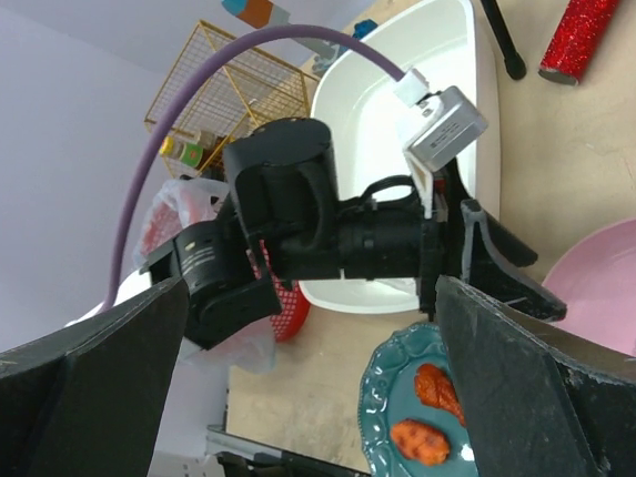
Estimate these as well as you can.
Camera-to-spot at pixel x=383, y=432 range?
around 20.0 inches
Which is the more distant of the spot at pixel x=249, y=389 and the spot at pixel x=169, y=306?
the spot at pixel x=249, y=389
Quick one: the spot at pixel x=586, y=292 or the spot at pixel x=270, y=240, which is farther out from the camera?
the spot at pixel x=586, y=292
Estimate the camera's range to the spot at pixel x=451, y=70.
around 21.5 inches
